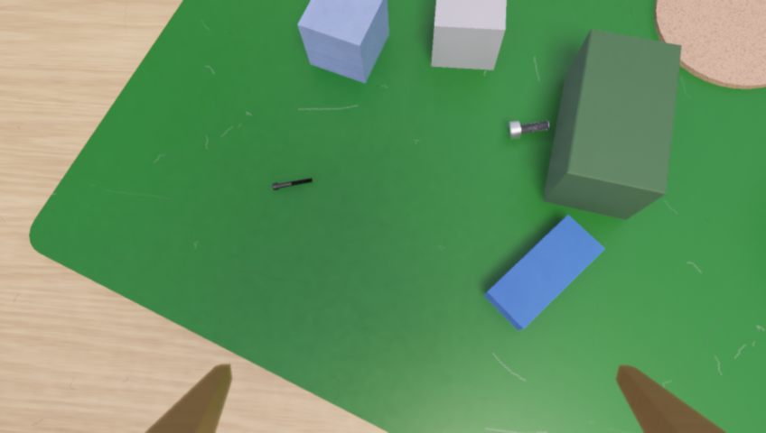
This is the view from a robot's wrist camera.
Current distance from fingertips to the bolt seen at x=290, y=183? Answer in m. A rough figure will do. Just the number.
0.22
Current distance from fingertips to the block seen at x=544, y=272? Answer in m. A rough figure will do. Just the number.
0.19
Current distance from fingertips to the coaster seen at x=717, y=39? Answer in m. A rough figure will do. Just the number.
0.33
